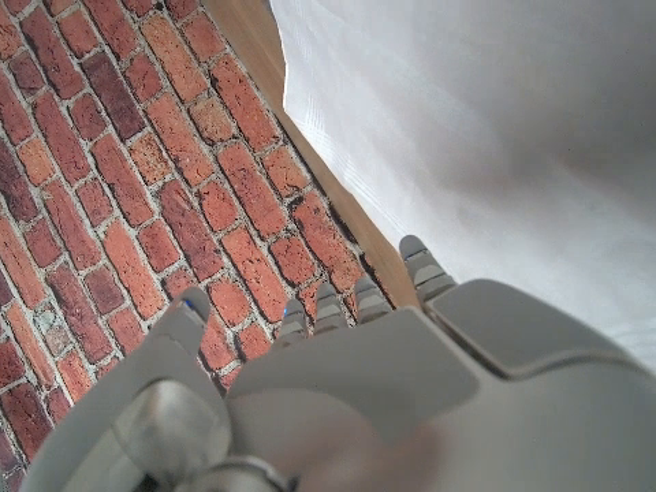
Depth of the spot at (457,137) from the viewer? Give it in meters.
0.182
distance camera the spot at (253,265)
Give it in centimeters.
54.8
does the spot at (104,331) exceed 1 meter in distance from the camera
No
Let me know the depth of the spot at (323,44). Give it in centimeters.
24.8
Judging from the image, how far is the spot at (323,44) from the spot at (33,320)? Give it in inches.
27.7
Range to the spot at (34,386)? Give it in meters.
0.524
